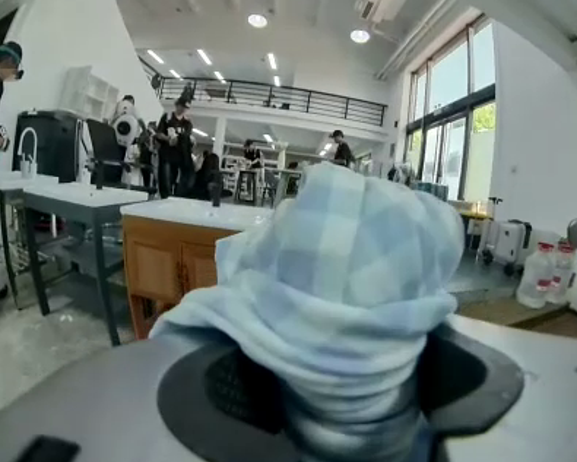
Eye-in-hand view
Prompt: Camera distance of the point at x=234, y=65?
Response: 6.282 m.

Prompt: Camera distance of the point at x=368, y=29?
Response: 4.519 m.

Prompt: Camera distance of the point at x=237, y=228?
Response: 0.867 m.

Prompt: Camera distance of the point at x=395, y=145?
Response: 5.800 m.

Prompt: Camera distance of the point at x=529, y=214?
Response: 1.706 m.

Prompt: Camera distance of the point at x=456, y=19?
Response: 2.451 m.

